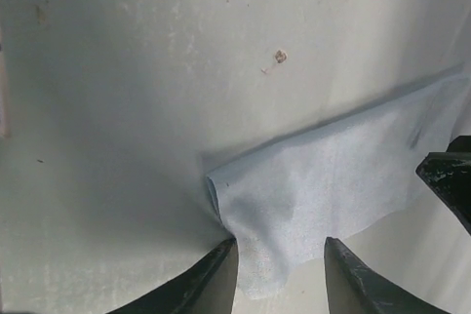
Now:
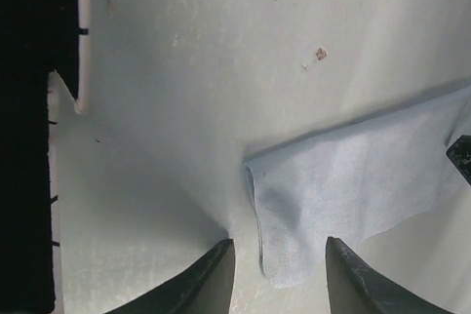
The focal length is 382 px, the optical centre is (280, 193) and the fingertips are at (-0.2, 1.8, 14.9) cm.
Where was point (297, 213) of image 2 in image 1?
[267, 222]
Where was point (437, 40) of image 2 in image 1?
[401, 38]
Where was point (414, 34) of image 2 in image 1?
[377, 33]
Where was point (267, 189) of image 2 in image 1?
[232, 200]
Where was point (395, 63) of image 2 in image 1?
[359, 63]
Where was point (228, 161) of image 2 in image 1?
[188, 173]
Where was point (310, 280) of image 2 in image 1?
[286, 288]
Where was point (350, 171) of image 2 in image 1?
[319, 175]
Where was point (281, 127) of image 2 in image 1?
[243, 135]
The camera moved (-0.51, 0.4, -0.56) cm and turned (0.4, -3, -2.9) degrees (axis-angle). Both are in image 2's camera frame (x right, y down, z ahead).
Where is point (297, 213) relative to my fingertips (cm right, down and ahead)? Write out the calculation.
In image 1: (267, 222)
Lens distortion: small, but the point shifts too little to triangulate reliably
Estimated depth ≈ 16.1 cm
Right of the camera = (x − centre x) × depth / focal length = (297 − 280) × 16.1 / 382 = 0.7 cm
Down from the camera = (y − centre y) × depth / focal length = (213 − 193) × 16.1 / 382 = 0.8 cm
From the fingertips = (right, down, depth) − fingertips = (0.7, 0.8, 16.1) − (-0.2, 1.8, 14.9) = (0.9, -1.0, 1.2) cm
If I closed now, would that point be between the fingertips? maybe
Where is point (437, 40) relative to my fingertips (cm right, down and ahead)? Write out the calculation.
In image 1: (401, 38)
Lens distortion: small
Without the rotation = (401, 38) rotated by (-0.4, 3, 2.9) degrees = (431, 45)
Shift in x = 431 − 437 = -6 px, too small to triangulate
Estimated depth ≈ 15.1 cm
Right of the camera = (x − centre x) × depth / focal length = (437 − 280) × 15.1 / 382 = 6.2 cm
Down from the camera = (y − centre y) × depth / focal length = (40 − 193) × 15.1 / 382 = -6.0 cm
From the fingertips = (right, down, depth) − fingertips = (6.2, -6.0, 15.1) − (-0.2, 1.8, 14.9) = (6.4, -7.8, 0.2) cm
If I closed now, would that point be between the fingertips? no
